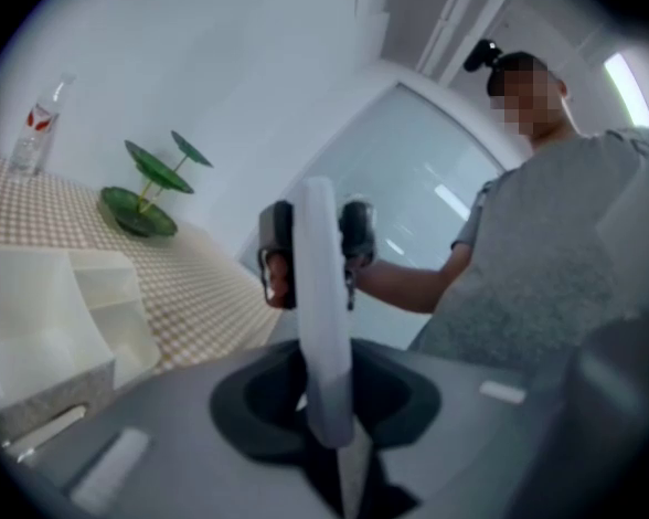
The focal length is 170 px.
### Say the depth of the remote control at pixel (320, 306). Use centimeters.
7.9

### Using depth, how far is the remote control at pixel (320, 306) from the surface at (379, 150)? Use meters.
0.959

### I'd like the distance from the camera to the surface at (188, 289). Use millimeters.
302

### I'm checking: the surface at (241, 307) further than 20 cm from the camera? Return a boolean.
True

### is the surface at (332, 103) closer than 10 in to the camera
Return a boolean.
False

